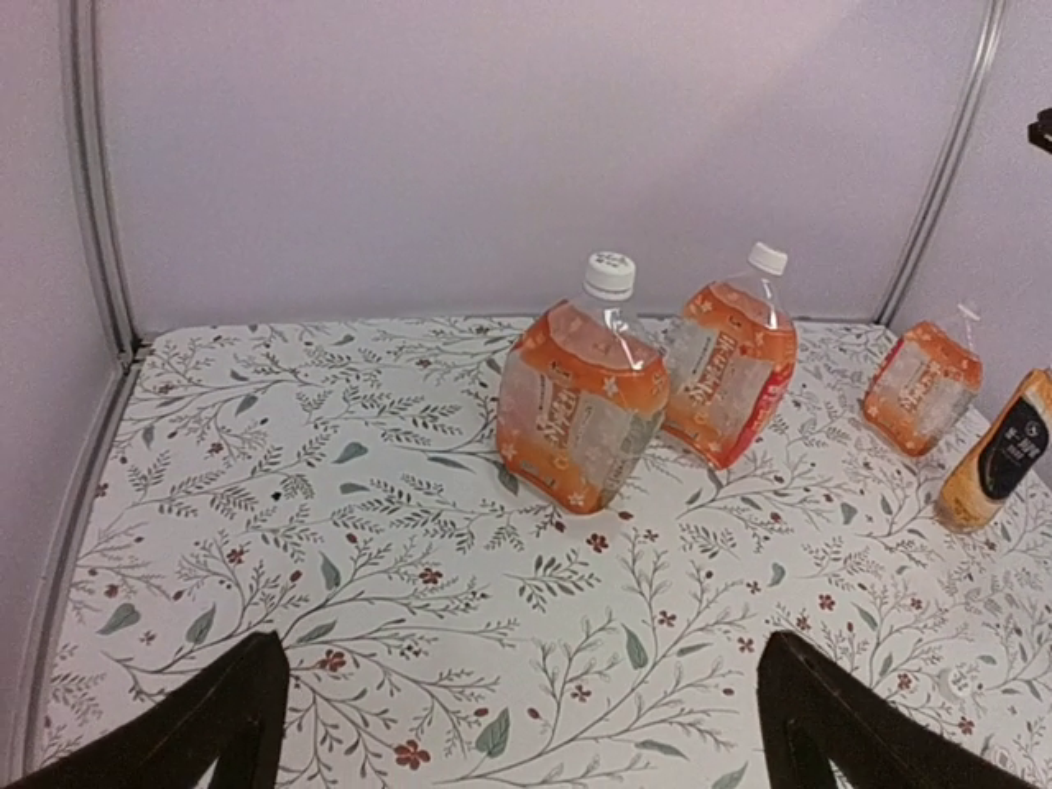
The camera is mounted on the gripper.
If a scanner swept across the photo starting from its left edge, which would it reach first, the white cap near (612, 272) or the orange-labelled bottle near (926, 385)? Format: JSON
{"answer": "the white cap"}
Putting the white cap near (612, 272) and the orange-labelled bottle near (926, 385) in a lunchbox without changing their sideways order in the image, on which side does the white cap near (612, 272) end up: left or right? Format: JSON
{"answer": "left"}
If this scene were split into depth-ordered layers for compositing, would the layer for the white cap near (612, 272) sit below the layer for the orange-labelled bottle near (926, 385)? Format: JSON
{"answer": "no"}
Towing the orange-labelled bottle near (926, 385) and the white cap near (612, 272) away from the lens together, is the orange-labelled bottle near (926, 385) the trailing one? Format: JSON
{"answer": "no"}
